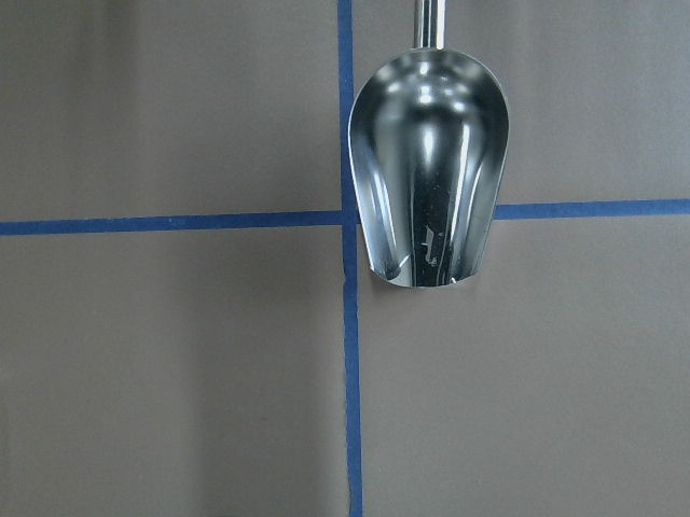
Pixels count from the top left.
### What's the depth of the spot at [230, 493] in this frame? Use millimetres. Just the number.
349

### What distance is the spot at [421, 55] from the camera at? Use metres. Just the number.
0.291

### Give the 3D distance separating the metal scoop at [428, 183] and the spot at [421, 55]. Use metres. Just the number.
0.075

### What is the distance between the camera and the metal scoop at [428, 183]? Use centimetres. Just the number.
31.0

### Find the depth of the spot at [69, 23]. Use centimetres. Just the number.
35.9

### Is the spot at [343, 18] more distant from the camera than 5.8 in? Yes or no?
Yes

